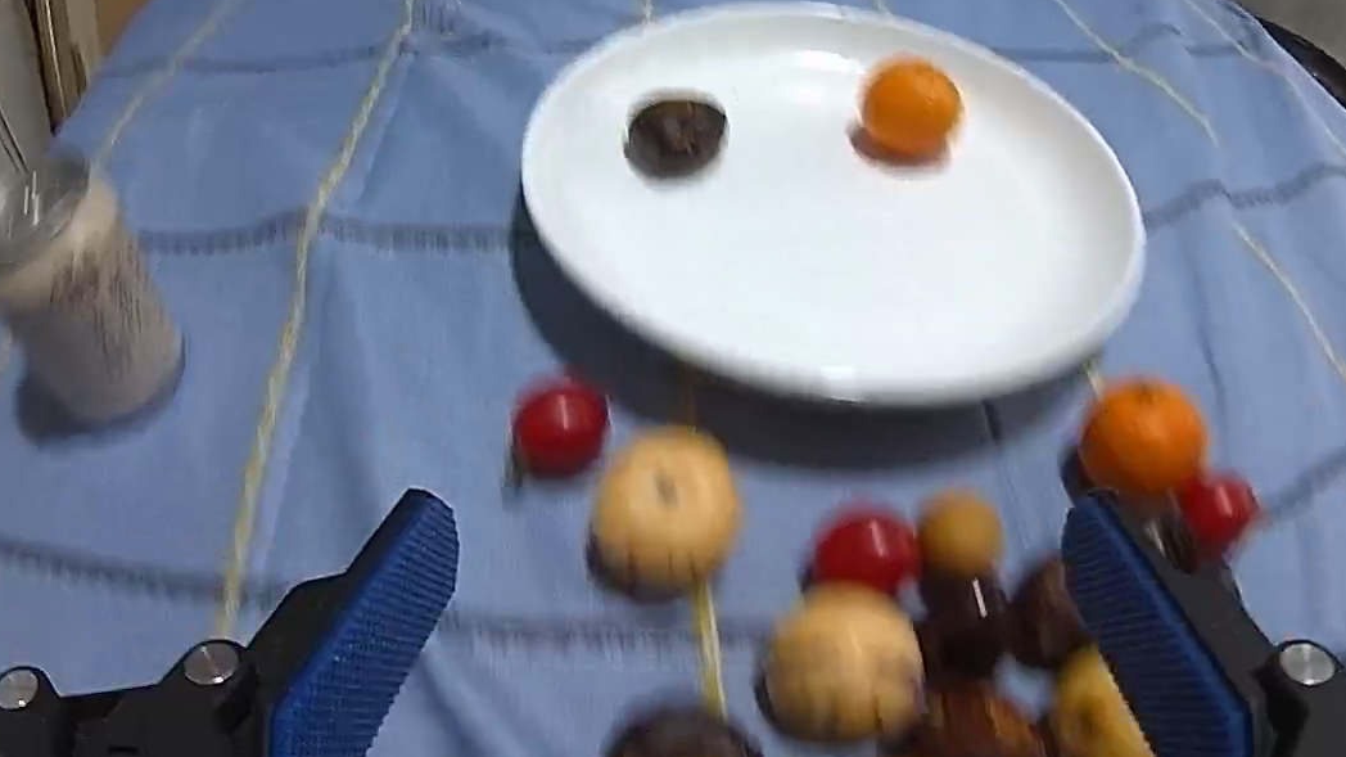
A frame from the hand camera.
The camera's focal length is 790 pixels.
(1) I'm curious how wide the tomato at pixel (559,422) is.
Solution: roughly 2.9 cm
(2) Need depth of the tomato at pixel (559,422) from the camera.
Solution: roughly 22.9 cm
